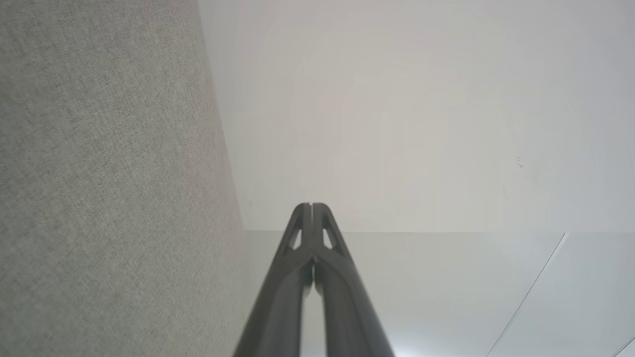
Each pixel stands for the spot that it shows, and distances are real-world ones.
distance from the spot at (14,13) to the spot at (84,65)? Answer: 3.9cm
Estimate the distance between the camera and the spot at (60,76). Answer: 13.3cm
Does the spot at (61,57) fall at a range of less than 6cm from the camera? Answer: no
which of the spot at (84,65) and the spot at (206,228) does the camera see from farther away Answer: the spot at (206,228)
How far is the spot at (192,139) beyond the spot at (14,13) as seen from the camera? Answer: 16.3cm
